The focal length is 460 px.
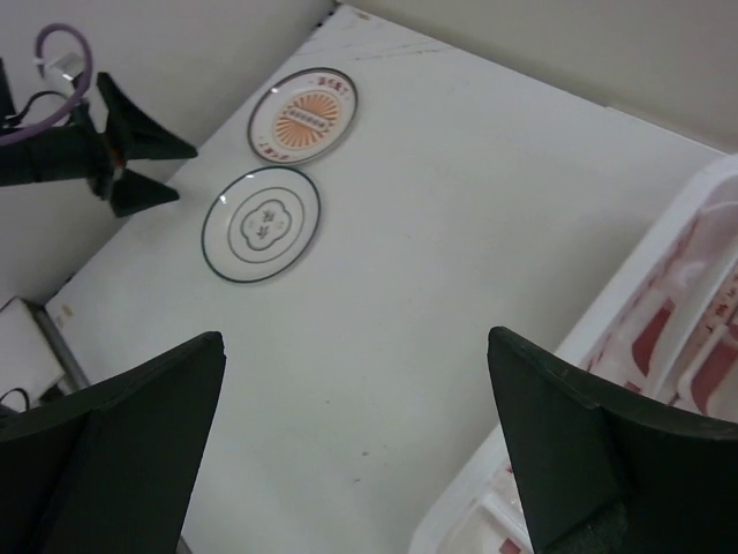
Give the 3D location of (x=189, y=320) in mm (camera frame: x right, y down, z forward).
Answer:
(-242, 53, 605)

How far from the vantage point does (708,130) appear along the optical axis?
488 mm

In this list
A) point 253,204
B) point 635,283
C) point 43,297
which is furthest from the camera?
point 43,297

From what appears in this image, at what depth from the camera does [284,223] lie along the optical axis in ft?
2.02

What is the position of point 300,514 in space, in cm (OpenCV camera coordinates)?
(-7.3, 24.2, 46.8)

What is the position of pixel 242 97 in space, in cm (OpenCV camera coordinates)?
(-22.7, -32.2, 80.1)

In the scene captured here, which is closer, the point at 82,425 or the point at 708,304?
the point at 82,425

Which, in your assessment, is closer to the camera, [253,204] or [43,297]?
[253,204]

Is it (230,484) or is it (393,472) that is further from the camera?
(230,484)

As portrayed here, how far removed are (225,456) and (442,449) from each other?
0.813 feet

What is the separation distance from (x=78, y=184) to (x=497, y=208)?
2.010ft

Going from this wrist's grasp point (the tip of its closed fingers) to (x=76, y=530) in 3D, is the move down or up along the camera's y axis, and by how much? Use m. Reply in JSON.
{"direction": "down", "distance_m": 0.022}

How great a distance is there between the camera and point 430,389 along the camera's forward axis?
1.564 feet

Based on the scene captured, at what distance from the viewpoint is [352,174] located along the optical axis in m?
0.62

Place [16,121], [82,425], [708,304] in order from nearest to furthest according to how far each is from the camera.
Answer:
[82,425]
[708,304]
[16,121]

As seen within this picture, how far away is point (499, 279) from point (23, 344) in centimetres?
68.9

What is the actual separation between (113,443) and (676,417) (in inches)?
3.95

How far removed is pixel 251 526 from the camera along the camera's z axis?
477 millimetres

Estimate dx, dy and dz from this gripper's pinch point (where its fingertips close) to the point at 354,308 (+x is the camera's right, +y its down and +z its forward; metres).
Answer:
(-0.014, 0.014, 0.390)

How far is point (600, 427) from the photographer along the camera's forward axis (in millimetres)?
76

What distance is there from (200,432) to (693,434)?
11.5 centimetres

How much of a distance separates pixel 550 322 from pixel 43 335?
27.82 inches

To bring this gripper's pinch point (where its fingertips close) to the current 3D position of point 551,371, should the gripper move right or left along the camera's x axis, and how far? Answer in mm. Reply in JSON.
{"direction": "right", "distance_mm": 46}

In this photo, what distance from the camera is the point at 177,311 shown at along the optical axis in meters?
0.62

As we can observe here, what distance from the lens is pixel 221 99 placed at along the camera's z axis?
0.77 metres

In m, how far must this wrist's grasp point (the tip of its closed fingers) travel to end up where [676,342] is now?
0.34

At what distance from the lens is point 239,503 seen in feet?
1.61
